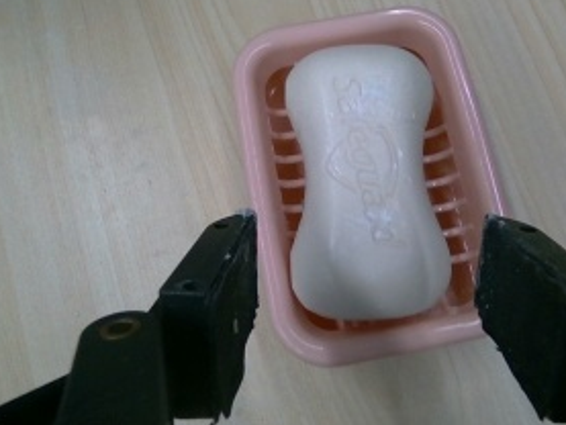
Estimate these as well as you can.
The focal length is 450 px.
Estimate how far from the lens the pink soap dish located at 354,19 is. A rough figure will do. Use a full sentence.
Looking through the camera, the pink soap dish located at 354,19 is about 16 centimeters away.
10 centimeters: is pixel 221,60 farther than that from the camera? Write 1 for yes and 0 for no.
1
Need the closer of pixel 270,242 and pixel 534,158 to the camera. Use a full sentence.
Looking at pixel 270,242 and pixel 534,158, what sits nearer the lens is pixel 270,242.
